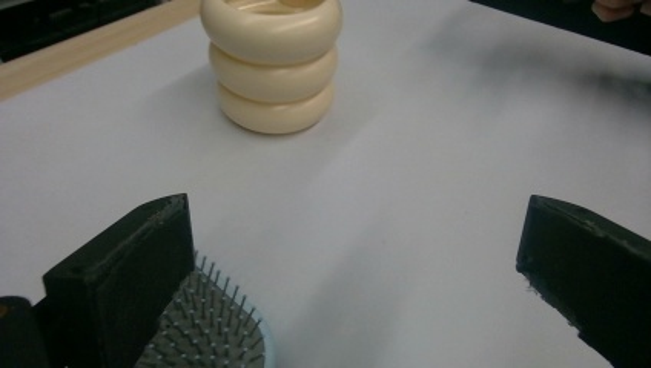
Range to the spot at (353, 166)?
~27.4cm

Please report the distance between the lens and the spot at (267, 160).
~26.9cm

Estimate depth: the spot at (519, 154).
~30.1cm

Give the depth of the spot at (495, 59) relative to the camera.
~40.2cm

please estimate depth for the spot at (499, 126)
~32.3cm

Report the depth value at the spot at (510, 322).
~20.5cm

Can you measure the spot at (499, 126) to the spot at (267, 160)?
~22.5cm

